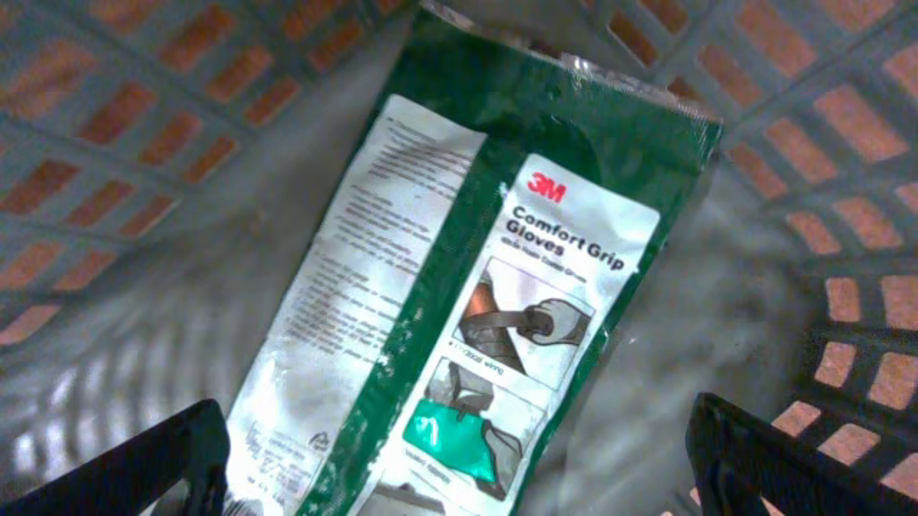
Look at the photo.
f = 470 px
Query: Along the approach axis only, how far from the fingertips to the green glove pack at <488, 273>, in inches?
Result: 4.2 inches
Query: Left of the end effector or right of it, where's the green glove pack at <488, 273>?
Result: right
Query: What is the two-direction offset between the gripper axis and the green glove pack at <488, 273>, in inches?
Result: right 0.5 inches, down 0.8 inches
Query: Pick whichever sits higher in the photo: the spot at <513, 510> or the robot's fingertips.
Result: the robot's fingertips
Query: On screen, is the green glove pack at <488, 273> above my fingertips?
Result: yes
